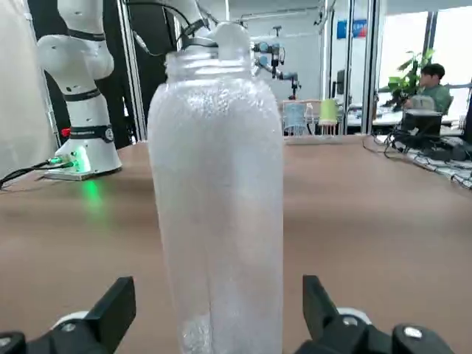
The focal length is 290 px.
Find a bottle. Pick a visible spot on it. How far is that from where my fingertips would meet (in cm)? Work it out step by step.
Where the fingertips would meet: pixel (221, 278), depth ≈ 15.6 cm
Bottle: pixel (215, 134), depth ≈ 15.4 cm
Forward = object depth − fingertip depth = 15.4 − 15.6 = -0.2 cm
Right of the fingertips ≈ -0.3 cm
Down from the fingertips ≈ -7.8 cm
Distance = √(forward² + right² + down²) = √((-0.2)² + (-0.3)² + (-7.8)²) = 7.8 cm
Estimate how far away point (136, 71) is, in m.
1.43
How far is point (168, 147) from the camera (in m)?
0.16
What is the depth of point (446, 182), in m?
0.66
